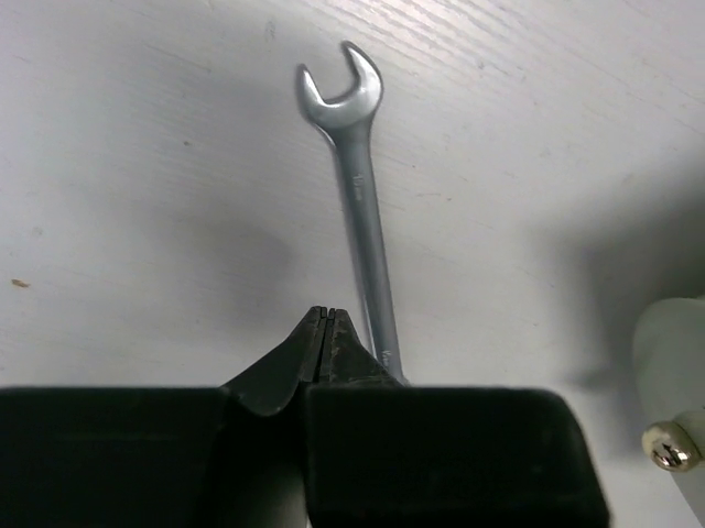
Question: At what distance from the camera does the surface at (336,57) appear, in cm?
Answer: About 15.7 centimeters

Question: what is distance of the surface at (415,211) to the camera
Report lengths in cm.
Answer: About 19.3 centimeters

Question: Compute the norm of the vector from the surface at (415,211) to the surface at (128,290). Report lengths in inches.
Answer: About 5.3 inches

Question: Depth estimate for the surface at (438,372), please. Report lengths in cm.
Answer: About 24.5 centimeters

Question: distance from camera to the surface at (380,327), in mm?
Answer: About 223 millimeters

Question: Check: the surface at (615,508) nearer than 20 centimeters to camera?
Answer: No

